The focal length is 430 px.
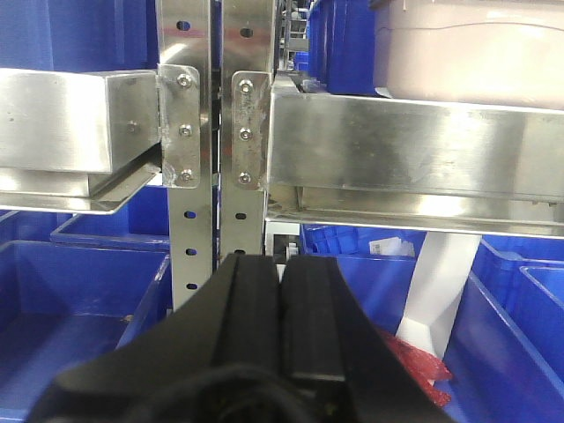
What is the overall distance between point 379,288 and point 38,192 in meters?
0.81

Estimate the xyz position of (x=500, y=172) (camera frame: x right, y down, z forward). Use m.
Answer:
(0.158, -0.013, 0.310)

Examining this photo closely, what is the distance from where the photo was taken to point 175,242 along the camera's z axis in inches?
19.58

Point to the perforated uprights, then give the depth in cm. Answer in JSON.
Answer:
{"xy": [193, 233], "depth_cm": 49.0}

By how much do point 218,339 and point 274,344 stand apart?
0.035ft

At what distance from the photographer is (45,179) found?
313 millimetres

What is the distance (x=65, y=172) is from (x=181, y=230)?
0.673ft

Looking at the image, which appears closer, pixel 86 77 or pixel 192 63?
pixel 86 77

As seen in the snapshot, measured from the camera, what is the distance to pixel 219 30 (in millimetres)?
389

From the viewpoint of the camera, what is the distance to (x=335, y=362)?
0.07 meters

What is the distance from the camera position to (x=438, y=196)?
32.3cm

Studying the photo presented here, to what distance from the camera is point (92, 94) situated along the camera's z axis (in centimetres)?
27.9

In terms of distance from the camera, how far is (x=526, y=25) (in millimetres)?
307

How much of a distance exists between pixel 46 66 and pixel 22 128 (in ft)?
0.43

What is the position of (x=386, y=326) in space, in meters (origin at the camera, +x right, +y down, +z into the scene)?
(0.254, 0.306, 0.998)

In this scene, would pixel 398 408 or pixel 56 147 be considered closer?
pixel 398 408

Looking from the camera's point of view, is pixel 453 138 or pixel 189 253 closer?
pixel 453 138

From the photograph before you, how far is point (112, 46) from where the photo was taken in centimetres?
54.5
